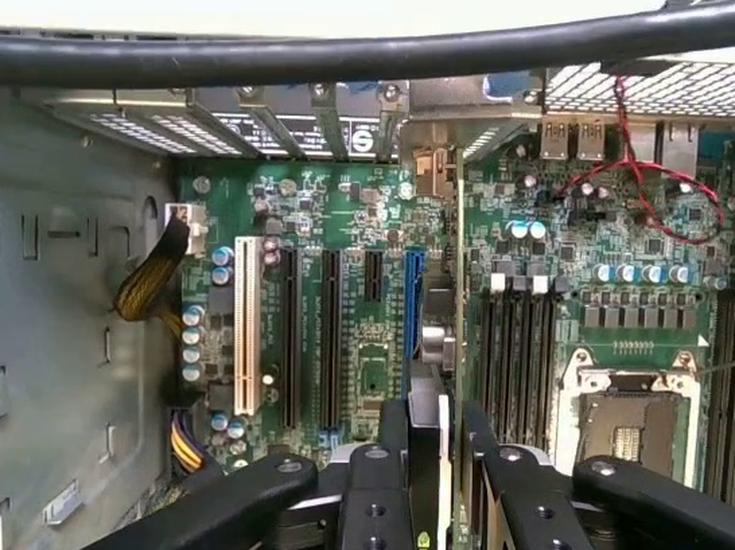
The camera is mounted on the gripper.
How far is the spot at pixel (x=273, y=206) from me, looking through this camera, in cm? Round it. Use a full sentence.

The estimated depth of the spot at pixel (x=273, y=206) from the camera is 27 cm.

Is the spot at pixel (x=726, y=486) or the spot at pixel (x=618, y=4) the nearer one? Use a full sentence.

From the camera's viewpoint, the closer of the spot at pixel (x=726, y=486) and the spot at pixel (x=618, y=4) is the spot at pixel (x=618, y=4).

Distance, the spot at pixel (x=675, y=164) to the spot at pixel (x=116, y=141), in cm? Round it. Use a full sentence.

The real-world distance between the spot at pixel (x=675, y=164) and the spot at pixel (x=116, y=141) is approximately 24 cm.

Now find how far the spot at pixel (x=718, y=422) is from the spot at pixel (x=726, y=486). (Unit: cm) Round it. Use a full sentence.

The actual distance between the spot at pixel (x=726, y=486) and the spot at pixel (x=718, y=422) is close to 4 cm.

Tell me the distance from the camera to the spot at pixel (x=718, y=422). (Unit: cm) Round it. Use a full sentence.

From where the picture was taken, the spot at pixel (x=718, y=422) is about 27 cm away.

